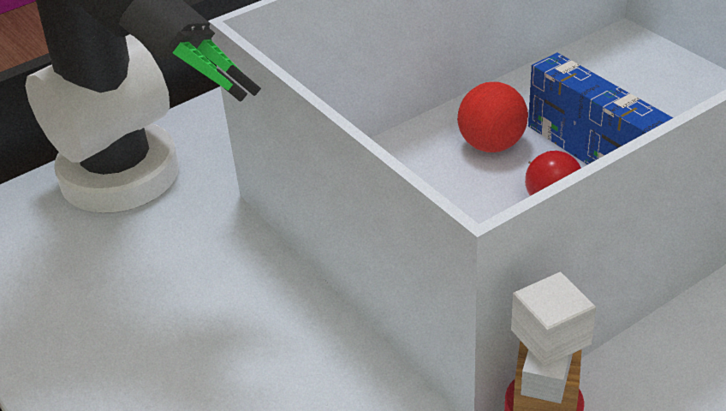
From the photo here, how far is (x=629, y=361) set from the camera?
35.40 inches

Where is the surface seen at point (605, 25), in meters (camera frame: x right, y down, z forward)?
(0.321, -0.238, 1.328)

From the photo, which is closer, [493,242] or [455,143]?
[493,242]

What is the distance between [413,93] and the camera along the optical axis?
117.8cm

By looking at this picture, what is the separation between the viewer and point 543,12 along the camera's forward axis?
1240 millimetres

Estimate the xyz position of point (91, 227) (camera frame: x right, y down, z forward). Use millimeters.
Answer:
(-294, 24, 1086)

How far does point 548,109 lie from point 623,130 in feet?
0.37

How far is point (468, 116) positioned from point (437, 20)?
12.4cm

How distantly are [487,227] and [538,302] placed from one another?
67 mm

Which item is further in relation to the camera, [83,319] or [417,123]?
[417,123]

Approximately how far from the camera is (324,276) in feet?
3.28

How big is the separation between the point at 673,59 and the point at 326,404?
2.198 ft

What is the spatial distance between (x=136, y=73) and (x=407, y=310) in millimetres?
403

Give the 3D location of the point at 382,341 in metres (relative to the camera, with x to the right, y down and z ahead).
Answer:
(0.018, 0.126, 0.936)

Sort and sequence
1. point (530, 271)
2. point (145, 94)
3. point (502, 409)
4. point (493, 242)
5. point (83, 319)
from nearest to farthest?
point (493, 242) → point (530, 271) → point (502, 409) → point (83, 319) → point (145, 94)

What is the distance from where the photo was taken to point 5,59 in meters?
2.58

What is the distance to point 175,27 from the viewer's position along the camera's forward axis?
0.78 metres

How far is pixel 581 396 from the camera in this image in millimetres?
804

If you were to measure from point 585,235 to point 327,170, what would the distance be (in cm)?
23.1

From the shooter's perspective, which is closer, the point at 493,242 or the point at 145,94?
the point at 493,242

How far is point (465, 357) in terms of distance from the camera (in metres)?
0.81

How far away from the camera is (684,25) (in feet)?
4.14

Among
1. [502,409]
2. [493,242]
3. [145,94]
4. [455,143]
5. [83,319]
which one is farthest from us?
[455,143]
